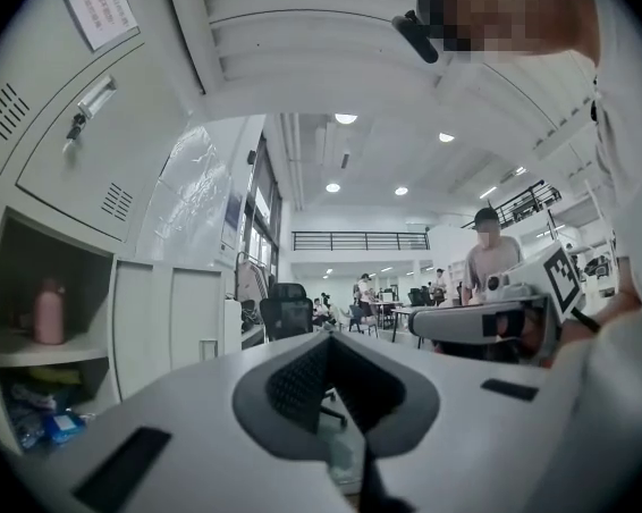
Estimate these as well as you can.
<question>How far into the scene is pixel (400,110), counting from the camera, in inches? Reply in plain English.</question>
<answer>The camera sees pixel (400,110) at a depth of 39.5 inches.</answer>
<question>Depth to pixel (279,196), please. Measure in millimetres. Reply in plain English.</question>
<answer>The distance from the camera to pixel (279,196) is 5589 millimetres.</answer>
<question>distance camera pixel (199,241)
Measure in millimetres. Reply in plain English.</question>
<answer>The distance between the lens and pixel (199,241) is 625 millimetres.</answer>
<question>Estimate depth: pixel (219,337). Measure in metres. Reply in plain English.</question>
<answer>Pixel (219,337) is at a depth of 0.303 metres.</answer>
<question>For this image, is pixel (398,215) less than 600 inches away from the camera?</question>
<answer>yes</answer>
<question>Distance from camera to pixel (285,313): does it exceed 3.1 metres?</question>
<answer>no</answer>
